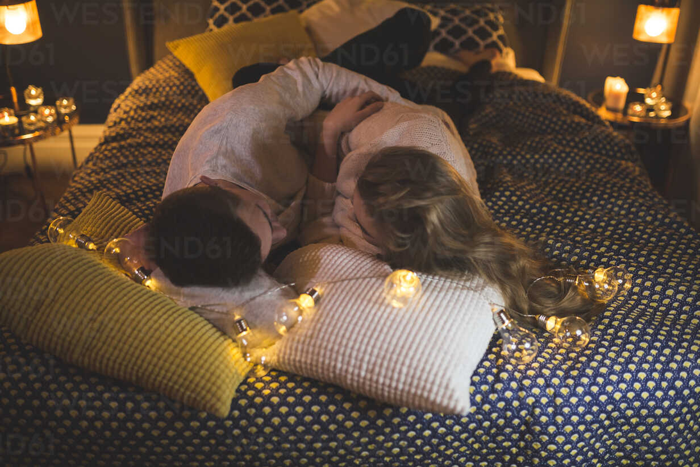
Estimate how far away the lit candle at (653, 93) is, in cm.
231.2
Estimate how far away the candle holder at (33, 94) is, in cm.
217.2
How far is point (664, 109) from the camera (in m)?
2.271
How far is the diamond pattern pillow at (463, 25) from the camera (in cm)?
249.0
